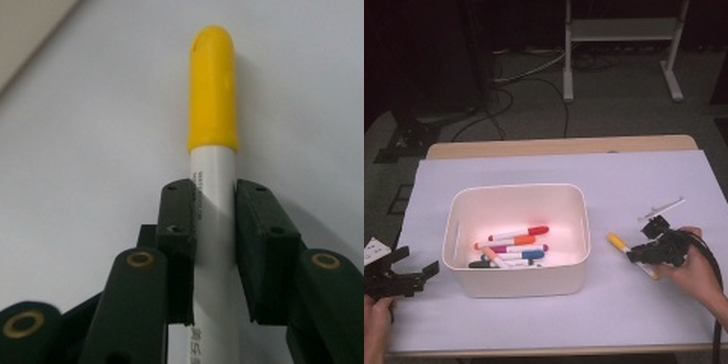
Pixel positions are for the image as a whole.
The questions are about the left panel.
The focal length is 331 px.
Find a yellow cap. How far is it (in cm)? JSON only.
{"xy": [212, 91], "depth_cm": 9.6}
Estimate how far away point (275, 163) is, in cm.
12.3
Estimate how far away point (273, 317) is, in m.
0.076
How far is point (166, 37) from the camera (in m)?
0.145
